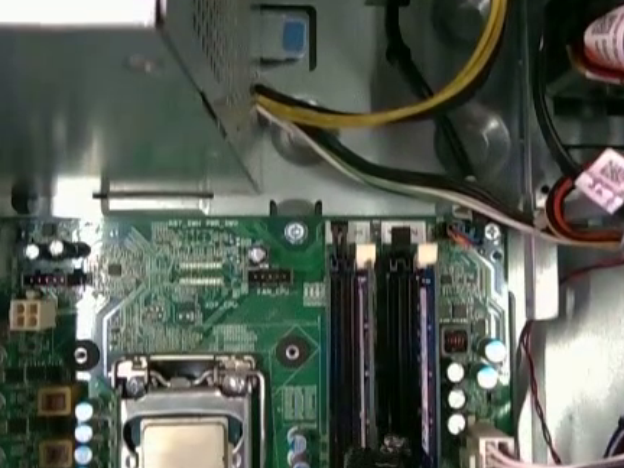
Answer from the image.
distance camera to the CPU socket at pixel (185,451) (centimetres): 19.9
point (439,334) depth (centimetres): 20.0
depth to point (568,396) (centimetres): 22.3
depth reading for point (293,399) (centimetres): 20.6
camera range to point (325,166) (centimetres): 22.2
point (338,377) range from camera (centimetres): 20.2
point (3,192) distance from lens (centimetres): 21.1
